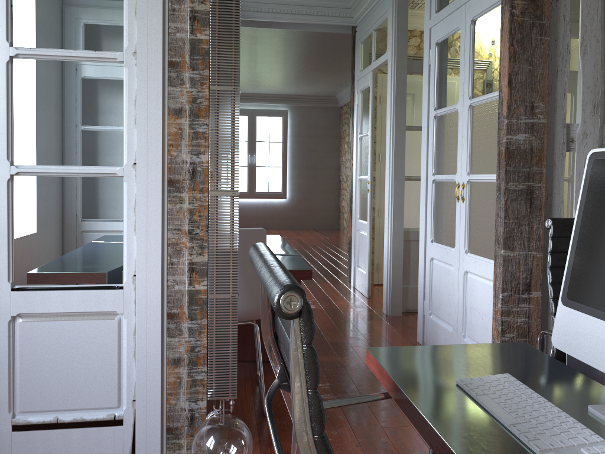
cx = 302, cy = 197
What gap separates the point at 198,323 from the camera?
2021 mm

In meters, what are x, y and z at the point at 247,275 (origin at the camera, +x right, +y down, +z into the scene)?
(-0.26, 0.36, 2.44)

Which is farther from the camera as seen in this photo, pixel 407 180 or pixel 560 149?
pixel 407 180

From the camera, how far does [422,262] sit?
3.65 m

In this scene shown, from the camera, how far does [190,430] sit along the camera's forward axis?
2.03 m

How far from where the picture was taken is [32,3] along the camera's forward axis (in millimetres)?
1924

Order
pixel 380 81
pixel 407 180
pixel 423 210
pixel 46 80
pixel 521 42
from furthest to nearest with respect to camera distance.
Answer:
pixel 380 81 → pixel 407 180 → pixel 423 210 → pixel 521 42 → pixel 46 80

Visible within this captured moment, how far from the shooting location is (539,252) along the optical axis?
213 cm

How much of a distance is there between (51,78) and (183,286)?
92 centimetres

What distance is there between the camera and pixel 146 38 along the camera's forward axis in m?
1.96

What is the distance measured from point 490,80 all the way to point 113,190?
6.53 ft

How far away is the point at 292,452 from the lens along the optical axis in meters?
1.11

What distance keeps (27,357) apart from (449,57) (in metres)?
2.80

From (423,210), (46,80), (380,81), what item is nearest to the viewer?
(46,80)

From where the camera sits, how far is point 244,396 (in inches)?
108

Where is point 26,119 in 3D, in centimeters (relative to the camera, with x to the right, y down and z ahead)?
(-102, -29, 194)

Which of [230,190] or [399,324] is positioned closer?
[230,190]

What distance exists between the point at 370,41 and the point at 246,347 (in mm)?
3232

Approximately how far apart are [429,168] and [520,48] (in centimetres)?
154

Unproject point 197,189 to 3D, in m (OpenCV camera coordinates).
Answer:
(-0.40, -0.03, 2.00)

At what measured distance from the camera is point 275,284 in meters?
0.65

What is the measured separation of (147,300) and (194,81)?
851mm

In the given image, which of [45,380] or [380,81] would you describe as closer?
[45,380]
